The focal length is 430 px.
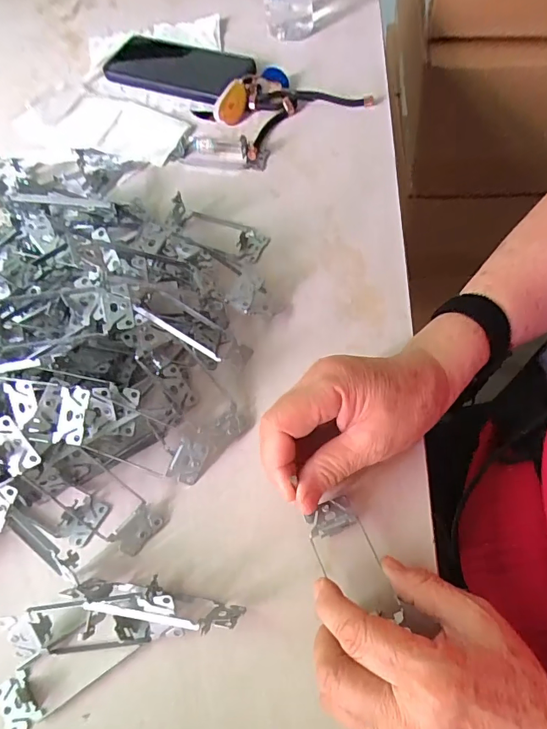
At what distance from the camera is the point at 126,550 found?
0.959ft

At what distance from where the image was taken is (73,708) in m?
0.244

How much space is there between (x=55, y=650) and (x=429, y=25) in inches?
34.62

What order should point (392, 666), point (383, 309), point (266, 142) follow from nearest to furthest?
1. point (392, 666)
2. point (383, 309)
3. point (266, 142)

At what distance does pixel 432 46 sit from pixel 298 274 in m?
0.543

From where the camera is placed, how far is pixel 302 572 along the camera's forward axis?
26.4 cm

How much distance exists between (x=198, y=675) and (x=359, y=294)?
32.0 centimetres

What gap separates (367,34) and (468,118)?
204 mm

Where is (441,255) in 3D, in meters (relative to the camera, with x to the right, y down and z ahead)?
(0.373, -0.219, 0.953)

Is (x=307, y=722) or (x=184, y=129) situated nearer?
(x=307, y=722)

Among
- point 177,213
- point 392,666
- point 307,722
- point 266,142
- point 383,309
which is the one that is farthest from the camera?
point 266,142

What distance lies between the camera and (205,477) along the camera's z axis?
318 millimetres

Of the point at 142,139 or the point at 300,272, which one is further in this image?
the point at 142,139

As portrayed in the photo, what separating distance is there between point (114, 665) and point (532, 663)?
0.807 feet

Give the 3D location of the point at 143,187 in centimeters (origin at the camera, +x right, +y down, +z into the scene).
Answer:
(-11.8, -16.1, 49.8)

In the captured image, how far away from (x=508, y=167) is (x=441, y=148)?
136mm

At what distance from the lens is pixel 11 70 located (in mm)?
634

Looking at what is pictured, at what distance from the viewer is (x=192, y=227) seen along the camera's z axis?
0.458m

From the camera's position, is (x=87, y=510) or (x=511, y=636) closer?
(x=511, y=636)

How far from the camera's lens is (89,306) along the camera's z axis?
1.129 ft

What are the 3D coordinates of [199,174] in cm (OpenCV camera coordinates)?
(-6.5, -18.0, 50.6)

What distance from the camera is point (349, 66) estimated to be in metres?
0.651

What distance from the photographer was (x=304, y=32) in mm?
627
